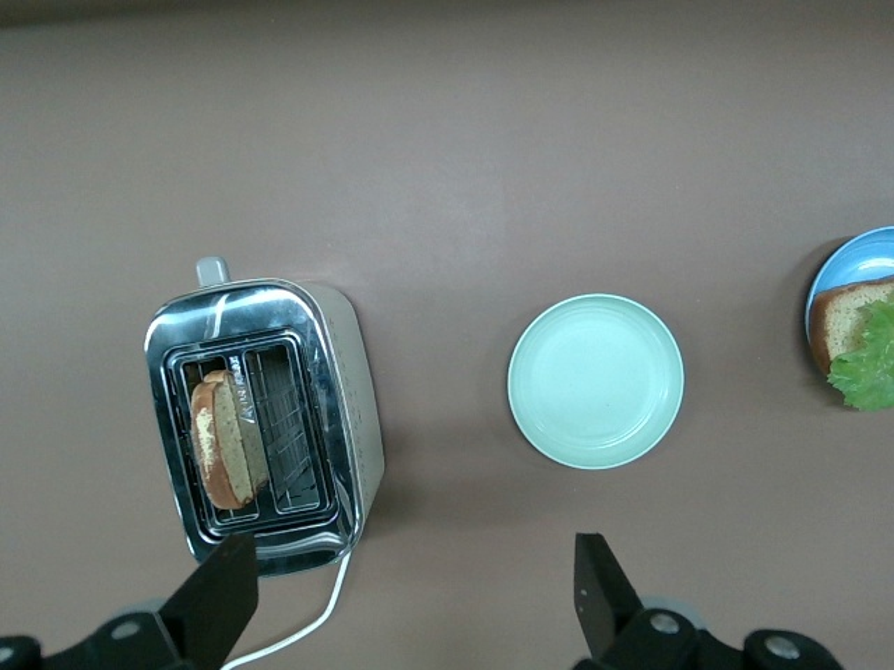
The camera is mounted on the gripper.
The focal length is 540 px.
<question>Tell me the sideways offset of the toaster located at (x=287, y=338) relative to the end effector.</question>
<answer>The left/right gap between the gripper fingers and the toaster measures 12.3 centimetres left.</answer>
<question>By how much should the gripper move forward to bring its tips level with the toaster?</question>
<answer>In the pointing direction, the distance still to close between the jaws and the toaster is 27.6 centimetres.</answer>
